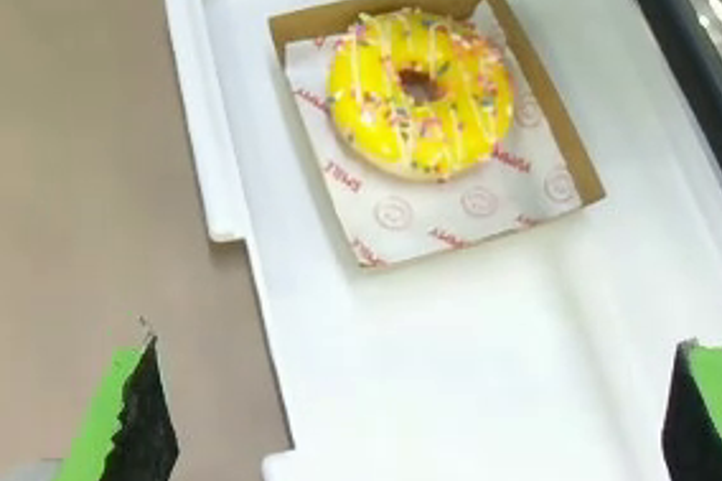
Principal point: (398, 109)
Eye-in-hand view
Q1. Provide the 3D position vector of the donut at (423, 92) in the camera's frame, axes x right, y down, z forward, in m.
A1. 0.012, -0.010, 0.451

